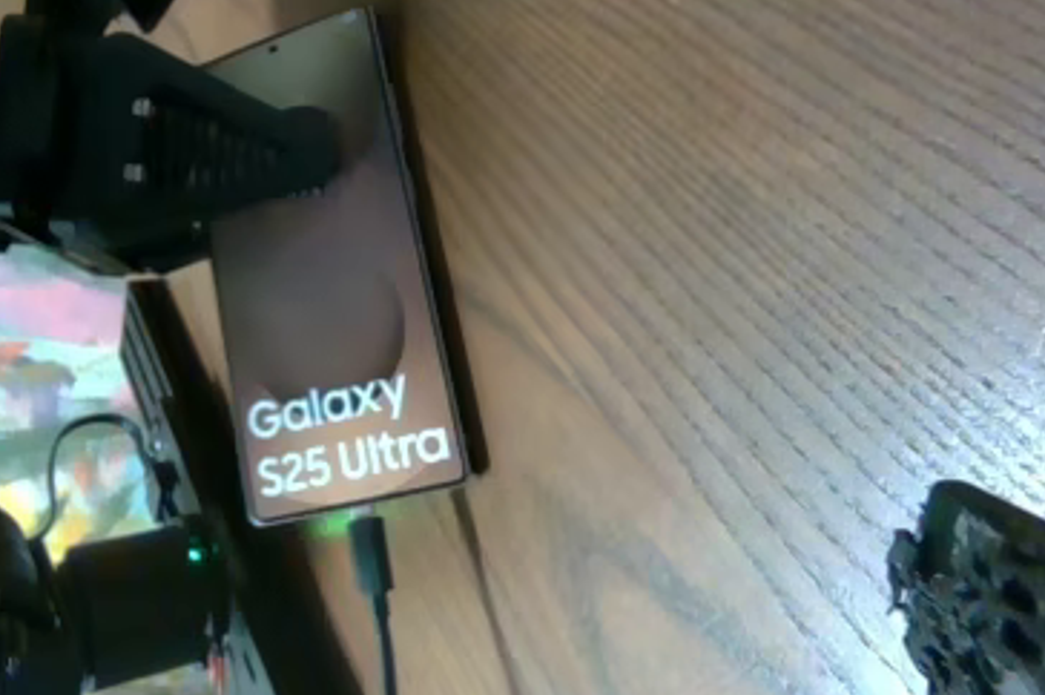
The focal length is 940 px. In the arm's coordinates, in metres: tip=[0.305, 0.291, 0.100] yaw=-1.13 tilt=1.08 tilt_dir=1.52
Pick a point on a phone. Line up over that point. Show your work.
Phone: at (340, 369)
Going straight down, the gripper lands at: (986, 466)
Gap right in the image ~ -0.186 m
Gap up in the image ~ -0.002 m
Image right, in the arm's axes = (cos(yaw), sin(yaw)) = (cos(-1.13), sin(-1.13)) = (0.427, -0.904)
Image up, in the arm's axes = (-sin(yaw), cos(yaw)) = (0.904, 0.427)
Move = gap right * image right + gap up * image up = -0.186 * (0.427, -0.904) + (-0.002) * (0.904, 0.427) = (-0.081, 0.167) m
New position = tip + move = (0.305, 0.291) + (-0.081, 0.167) = (0.224, 0.458) m
Length of the move = sqrt((-0.081)**2 + 0.167**2) = 0.186 m
Lined up before moving (within 0.02 m)? 0.186 >= 0.02, so no
